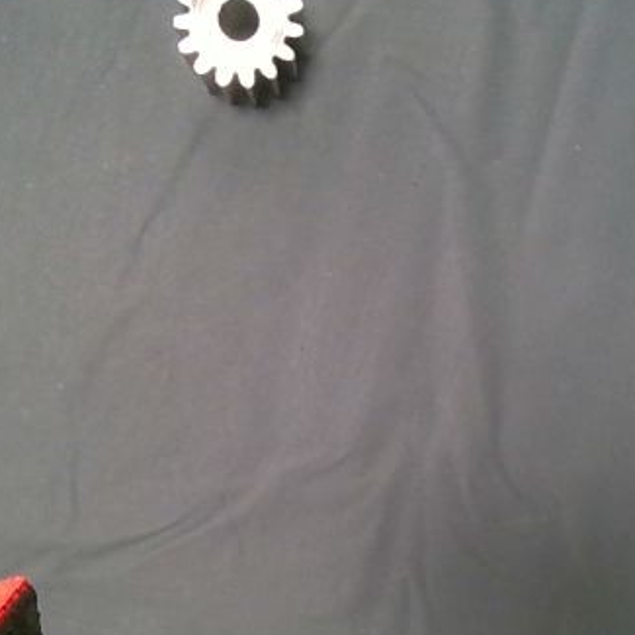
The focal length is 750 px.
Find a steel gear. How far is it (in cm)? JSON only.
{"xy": [239, 24], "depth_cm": 30.4}
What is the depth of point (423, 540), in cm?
36.0
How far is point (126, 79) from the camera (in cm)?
32.5
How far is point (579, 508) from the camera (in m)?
0.36
